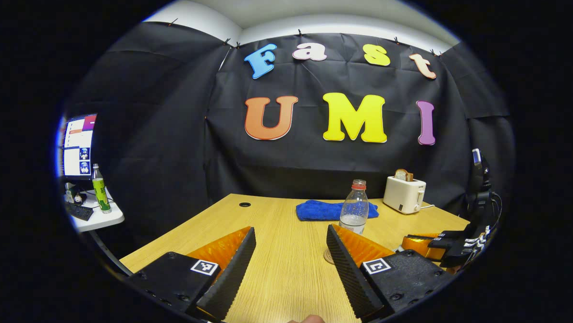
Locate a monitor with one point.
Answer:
(76, 146)

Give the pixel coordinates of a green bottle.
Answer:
(100,188)

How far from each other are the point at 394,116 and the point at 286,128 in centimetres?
58.8

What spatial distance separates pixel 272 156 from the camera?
735 mm

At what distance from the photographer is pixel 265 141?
2.444 feet

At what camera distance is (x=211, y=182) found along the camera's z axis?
30.36 inches

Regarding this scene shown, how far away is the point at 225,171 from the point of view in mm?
788

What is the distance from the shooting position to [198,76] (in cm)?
63.8

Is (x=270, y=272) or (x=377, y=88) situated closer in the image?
(x=270, y=272)

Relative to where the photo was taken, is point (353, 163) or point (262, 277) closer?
point (262, 277)

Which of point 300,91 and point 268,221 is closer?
point 268,221

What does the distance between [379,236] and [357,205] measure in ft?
0.78

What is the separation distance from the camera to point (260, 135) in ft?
2.46

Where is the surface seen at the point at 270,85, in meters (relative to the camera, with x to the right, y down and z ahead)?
(-0.096, -0.490, 0.764)

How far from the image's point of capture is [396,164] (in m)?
0.64

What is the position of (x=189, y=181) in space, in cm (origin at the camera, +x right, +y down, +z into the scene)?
(-50.0, 11.5, 66.5)

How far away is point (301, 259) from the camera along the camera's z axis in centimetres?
27.8

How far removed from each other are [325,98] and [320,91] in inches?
2.24

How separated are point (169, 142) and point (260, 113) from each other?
1.628ft
